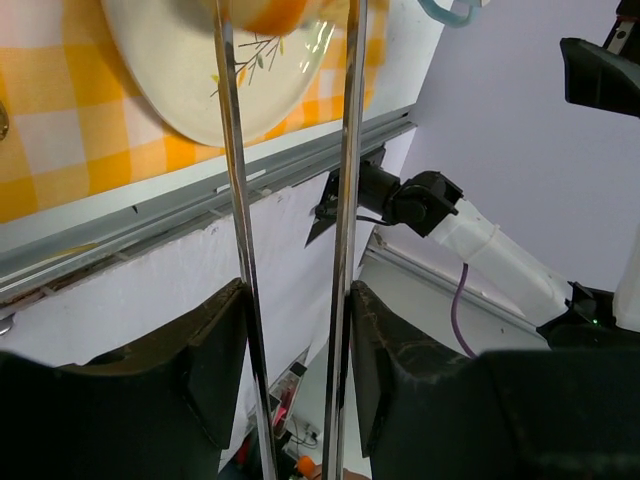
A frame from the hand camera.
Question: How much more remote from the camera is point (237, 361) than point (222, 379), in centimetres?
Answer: 2.0 centimeters

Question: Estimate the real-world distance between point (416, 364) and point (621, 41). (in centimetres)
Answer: 38.1 centimeters

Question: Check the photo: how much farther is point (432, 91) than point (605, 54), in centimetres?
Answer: 48.8 centimeters

